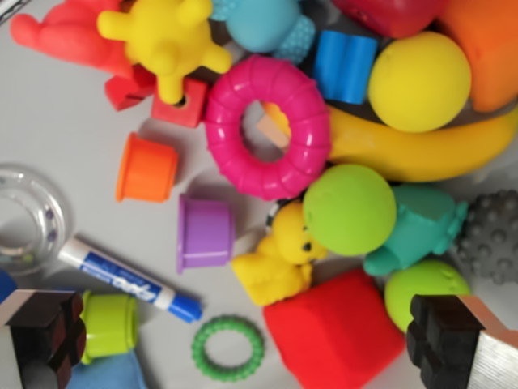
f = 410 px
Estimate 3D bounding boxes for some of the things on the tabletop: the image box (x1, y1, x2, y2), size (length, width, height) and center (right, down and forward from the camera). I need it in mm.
- orange cup: [116, 133, 178, 203], [42, 34, 47], [-74, -20, 293] mm
- purple cup: [176, 194, 235, 274], [49, 38, 56], [-36, 22, 301] mm
- blue dry erase marker: [58, 237, 202, 323], [120, 18, 18], [-100, 69, 337] mm

